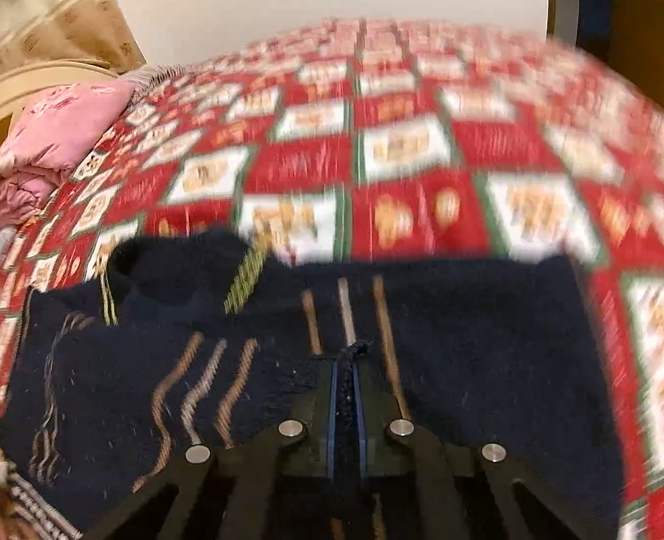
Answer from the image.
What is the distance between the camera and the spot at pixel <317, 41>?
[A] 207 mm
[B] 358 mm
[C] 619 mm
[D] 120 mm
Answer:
[C]
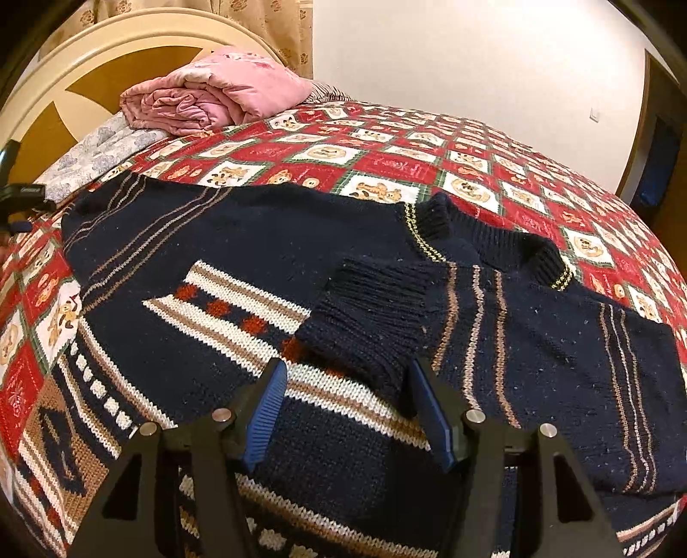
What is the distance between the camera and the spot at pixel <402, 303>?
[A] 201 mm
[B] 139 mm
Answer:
[B]
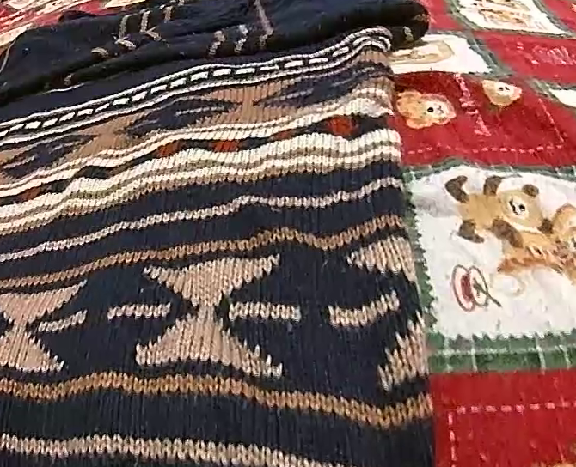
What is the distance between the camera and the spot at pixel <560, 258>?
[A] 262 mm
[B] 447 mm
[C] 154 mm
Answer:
[C]
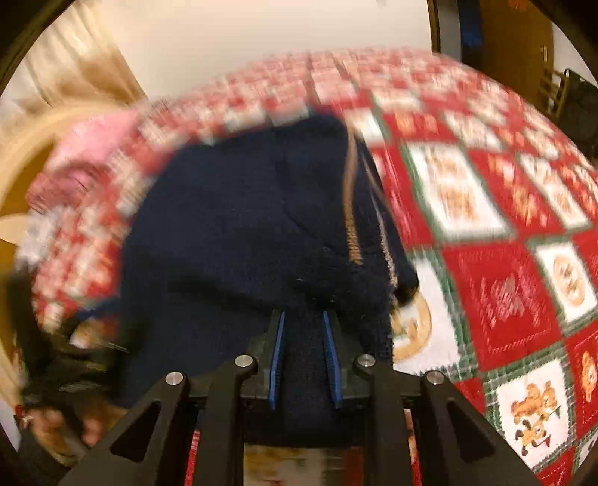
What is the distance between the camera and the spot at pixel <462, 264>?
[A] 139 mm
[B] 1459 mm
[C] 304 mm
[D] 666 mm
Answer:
[A]
